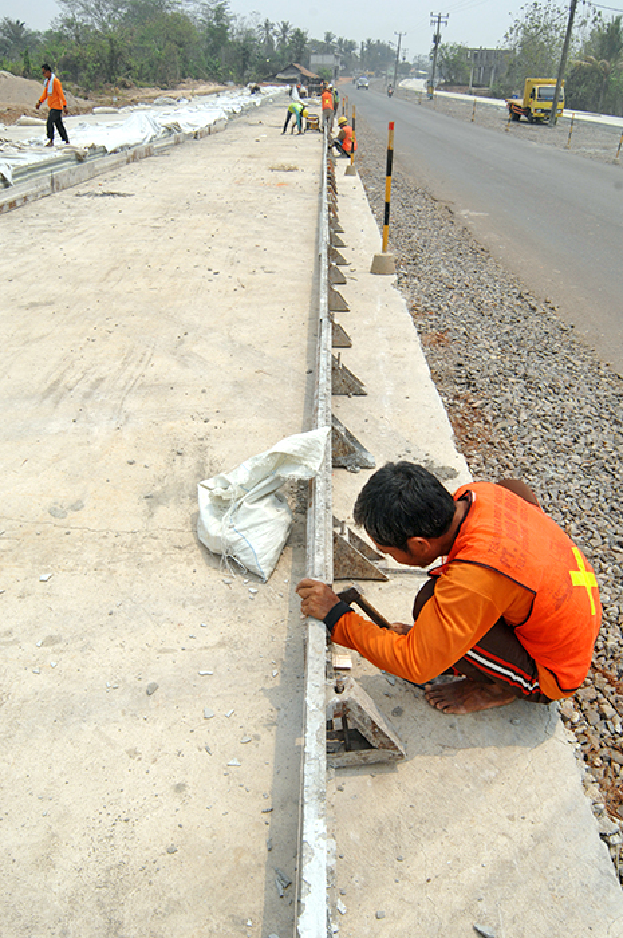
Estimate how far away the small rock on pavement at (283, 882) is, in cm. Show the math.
Edge pixels: (274, 869), (283, 896)
Actual span ≈ 8.5 cm
Span in pixels = sqrt((283 - 274)^2 + (896 - 869)^2) = 28 px
Focal length ≈ 650 px
Depth = focal length * actual span / span in pixels = 650 * 8.5 / 28 = 197.3 cm
